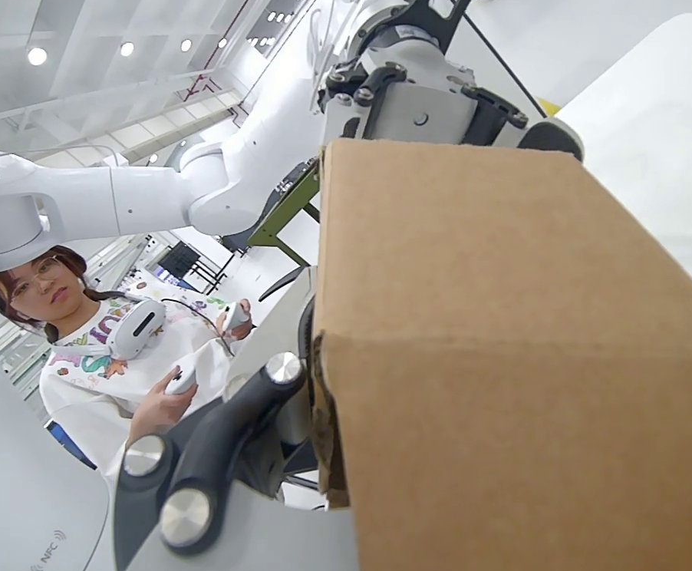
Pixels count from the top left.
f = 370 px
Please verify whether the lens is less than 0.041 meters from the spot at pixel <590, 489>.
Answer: no
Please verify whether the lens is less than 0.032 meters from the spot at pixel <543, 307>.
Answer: no
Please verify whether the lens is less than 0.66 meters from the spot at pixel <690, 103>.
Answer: yes
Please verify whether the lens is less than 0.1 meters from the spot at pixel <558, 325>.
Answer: yes
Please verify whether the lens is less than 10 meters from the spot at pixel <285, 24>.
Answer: yes
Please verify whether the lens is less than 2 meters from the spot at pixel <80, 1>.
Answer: no
